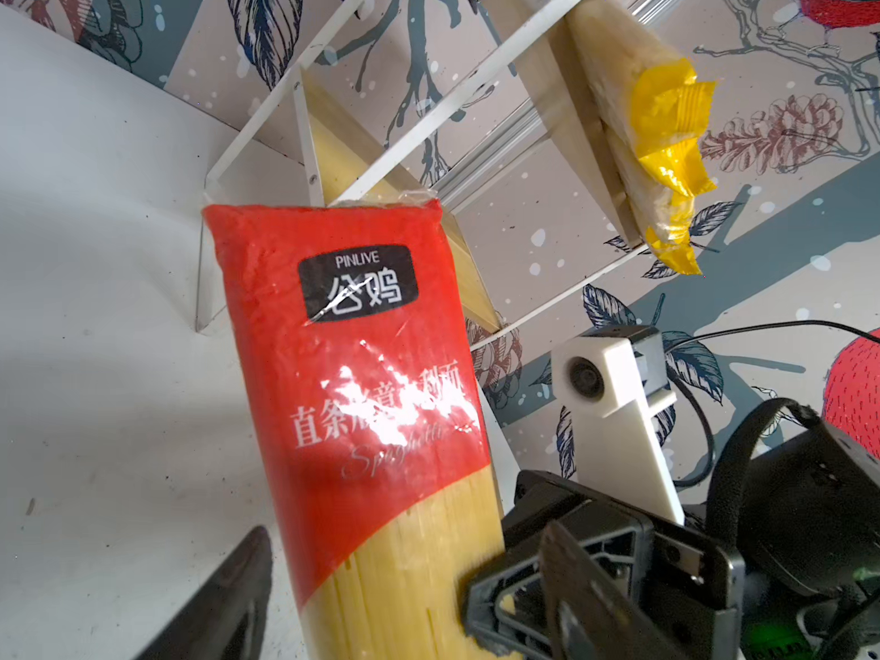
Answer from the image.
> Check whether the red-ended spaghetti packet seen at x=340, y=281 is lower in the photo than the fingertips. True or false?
False.
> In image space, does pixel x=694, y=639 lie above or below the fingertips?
Below.
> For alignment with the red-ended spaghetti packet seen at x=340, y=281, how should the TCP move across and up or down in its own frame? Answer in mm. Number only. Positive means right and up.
[-19, 43]
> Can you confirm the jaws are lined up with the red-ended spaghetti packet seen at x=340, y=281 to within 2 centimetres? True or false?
False.
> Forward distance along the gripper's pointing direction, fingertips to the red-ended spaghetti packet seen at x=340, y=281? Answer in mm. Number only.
55
